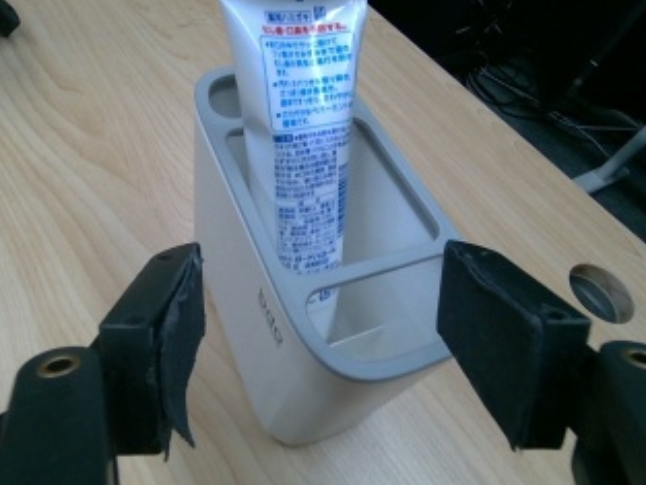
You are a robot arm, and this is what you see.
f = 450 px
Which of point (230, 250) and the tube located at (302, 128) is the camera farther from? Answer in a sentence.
I think point (230, 250).
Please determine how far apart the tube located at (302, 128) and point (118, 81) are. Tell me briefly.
Best guess: 0.261 metres.
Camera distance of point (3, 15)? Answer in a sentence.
I'd estimate 0.327 metres.
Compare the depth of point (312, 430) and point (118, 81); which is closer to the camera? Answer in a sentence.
That would be point (312, 430).
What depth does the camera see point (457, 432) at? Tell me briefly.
Roughly 0.251 metres from the viewpoint.
